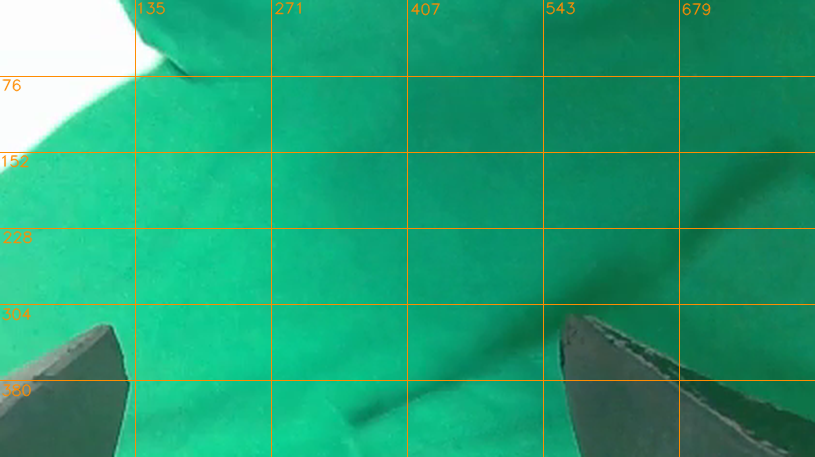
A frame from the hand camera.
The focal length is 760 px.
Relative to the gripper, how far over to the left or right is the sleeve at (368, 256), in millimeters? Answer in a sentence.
Measured left/right from the fingertips, the sleeve at (368, 256) sits 9 millimetres to the right.
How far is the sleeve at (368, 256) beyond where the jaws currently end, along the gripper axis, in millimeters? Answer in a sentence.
Looking down the gripper's axis, the fingertips are behind the sleeve at (368, 256) by 76 millimetres.
